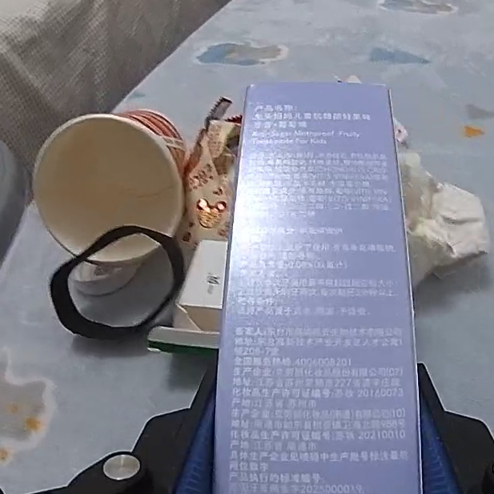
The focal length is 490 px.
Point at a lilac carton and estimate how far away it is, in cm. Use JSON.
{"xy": [318, 487], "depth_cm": 9.0}
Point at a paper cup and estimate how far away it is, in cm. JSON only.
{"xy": [105, 173], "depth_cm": 20.5}
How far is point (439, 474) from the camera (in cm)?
8.3
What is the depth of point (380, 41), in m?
0.422
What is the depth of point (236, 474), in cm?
9.1
